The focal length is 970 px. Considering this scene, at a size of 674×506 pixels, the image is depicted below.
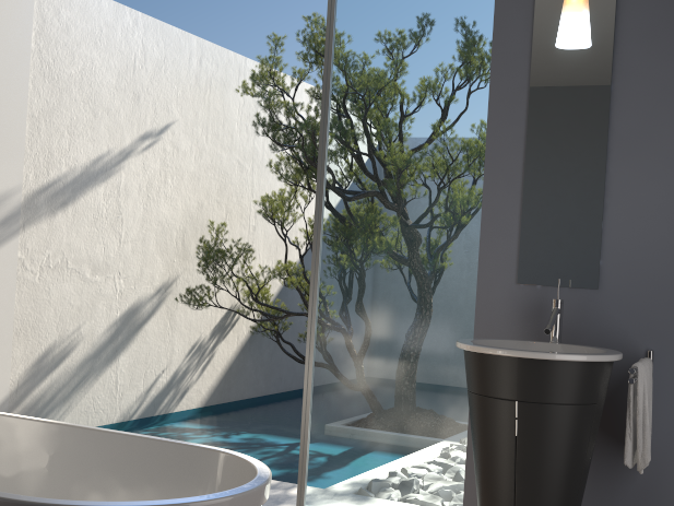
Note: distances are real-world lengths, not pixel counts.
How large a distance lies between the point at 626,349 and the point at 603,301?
0.73 ft

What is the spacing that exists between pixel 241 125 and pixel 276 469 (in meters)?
3.45

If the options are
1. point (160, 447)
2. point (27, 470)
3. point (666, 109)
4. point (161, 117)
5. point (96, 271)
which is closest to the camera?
point (160, 447)

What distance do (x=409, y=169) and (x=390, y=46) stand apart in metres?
0.61

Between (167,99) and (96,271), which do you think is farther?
(167,99)

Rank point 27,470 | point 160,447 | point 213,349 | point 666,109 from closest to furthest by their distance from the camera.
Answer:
point 160,447
point 27,470
point 666,109
point 213,349

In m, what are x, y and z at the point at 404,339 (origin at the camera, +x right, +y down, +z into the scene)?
(0.32, 0.41, 4.60)

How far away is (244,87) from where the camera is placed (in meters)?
7.98

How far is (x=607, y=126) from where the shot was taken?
161 inches

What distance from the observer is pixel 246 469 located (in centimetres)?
290

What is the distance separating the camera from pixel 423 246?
4576 millimetres

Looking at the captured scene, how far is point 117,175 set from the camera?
697 cm

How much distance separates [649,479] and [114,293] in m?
4.25

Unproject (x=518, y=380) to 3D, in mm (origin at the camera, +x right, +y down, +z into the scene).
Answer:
(667, 470, 3528)

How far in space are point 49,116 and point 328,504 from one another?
3.22 m

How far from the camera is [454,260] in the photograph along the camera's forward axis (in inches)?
177

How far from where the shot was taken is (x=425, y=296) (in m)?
4.56

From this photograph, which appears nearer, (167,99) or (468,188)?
(468,188)

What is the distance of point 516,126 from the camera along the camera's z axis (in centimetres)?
428

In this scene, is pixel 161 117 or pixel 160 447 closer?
pixel 160 447

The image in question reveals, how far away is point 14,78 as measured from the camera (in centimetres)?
605

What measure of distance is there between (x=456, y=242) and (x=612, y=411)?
1.05m

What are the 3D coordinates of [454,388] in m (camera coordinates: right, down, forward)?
(0.55, 0.63, 4.48)
